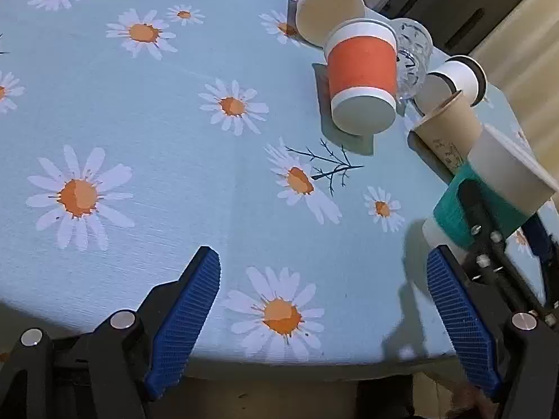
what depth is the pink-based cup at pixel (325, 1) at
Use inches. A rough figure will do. The depth of the pink-based cup at pixel (325, 1) is 13 in.
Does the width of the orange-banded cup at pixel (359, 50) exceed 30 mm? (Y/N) Y
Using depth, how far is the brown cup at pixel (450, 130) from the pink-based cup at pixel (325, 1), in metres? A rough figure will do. Measured point to point, the brown cup at pixel (450, 130) and the pink-based cup at pixel (325, 1) are 0.18 m apart.
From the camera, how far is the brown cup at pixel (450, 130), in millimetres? The camera sees the brown cup at pixel (450, 130) at a depth of 327 mm.
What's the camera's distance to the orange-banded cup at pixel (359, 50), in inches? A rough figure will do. From the viewpoint of this photo, the orange-banded cup at pixel (359, 50) is 11 in away.
